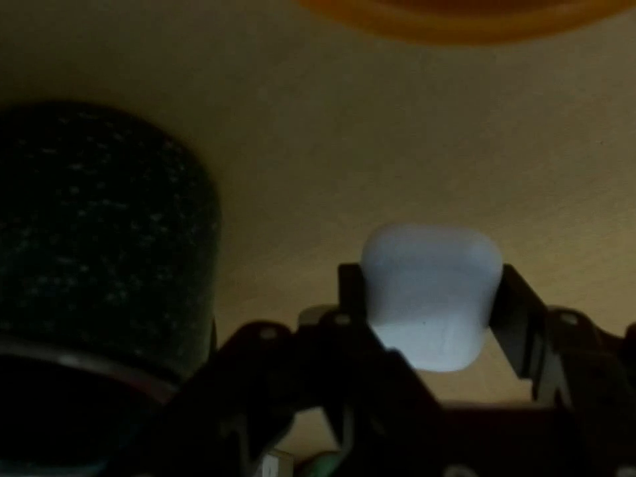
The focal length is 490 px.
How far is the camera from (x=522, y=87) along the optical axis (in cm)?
16.5

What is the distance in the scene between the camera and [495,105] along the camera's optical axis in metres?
0.17

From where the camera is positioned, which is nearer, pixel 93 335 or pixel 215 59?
pixel 93 335

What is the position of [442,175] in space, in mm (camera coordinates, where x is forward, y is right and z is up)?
(193, 50, 25)

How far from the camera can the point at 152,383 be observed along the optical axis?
0.12 m

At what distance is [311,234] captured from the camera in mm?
216

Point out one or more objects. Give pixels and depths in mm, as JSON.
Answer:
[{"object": "orange mug", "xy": [476, 23], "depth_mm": 57}, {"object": "dark speckled mug", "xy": [67, 232], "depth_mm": 123}]

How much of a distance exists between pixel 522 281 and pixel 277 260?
114 millimetres

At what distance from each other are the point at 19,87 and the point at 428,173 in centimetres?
14.4

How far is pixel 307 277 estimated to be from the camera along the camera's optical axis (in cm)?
24.0

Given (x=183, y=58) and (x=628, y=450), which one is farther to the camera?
(x=183, y=58)

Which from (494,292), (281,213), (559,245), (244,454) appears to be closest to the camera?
(244,454)

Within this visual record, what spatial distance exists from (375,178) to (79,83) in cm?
10.8

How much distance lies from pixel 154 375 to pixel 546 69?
0.15 metres

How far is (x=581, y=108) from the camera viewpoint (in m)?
0.17

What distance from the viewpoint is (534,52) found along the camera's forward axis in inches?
6.12

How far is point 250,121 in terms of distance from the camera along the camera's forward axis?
0.17m

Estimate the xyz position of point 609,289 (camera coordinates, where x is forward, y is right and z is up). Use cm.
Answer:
(26.2, 16.0, -2.8)
